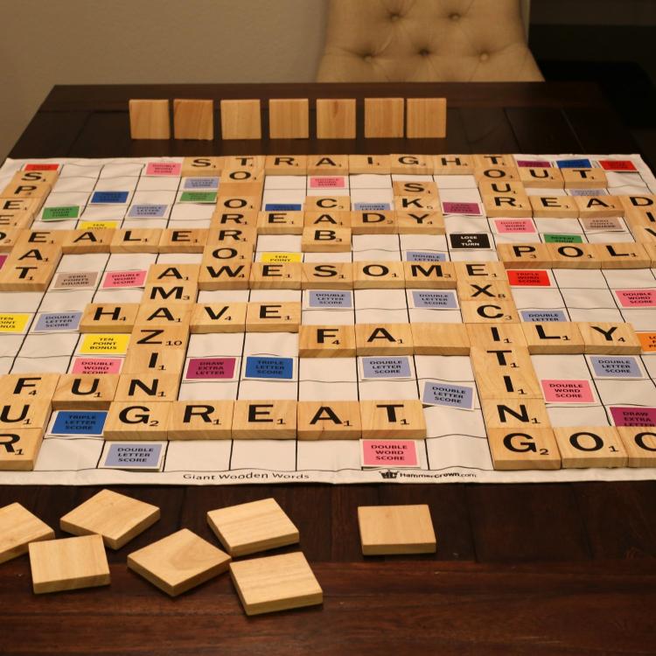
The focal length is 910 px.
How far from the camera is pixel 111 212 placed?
2.00 m

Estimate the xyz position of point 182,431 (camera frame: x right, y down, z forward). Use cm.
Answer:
(-22, 15, 134)

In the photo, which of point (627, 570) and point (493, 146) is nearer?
point (627, 570)

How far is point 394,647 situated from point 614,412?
0.57 meters

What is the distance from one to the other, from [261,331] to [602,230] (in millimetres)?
804

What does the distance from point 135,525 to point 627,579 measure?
0.62m

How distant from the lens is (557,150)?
7.46 ft

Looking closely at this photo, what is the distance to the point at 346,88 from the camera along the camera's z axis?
2574mm

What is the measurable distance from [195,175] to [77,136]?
0.43 metres

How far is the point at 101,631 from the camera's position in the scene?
1046 millimetres

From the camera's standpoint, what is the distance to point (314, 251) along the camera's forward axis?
1851mm

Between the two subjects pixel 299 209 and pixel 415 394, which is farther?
pixel 299 209

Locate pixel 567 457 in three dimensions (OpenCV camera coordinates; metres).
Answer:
(0.34, 0.18, 1.29)

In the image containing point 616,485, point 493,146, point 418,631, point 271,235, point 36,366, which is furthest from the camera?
point 493,146

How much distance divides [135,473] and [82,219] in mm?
862

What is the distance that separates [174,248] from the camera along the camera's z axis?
1.84 meters

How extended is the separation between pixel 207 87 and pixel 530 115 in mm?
916

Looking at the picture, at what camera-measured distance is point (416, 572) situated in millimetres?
1121

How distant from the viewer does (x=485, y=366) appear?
4.87ft

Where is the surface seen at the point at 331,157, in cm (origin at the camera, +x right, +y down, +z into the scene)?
(1, -41, 220)

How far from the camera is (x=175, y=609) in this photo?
1.08 metres

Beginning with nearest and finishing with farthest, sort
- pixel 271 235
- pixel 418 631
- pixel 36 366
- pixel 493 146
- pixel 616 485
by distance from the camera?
pixel 418 631, pixel 616 485, pixel 36 366, pixel 271 235, pixel 493 146

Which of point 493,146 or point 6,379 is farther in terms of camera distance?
point 493,146
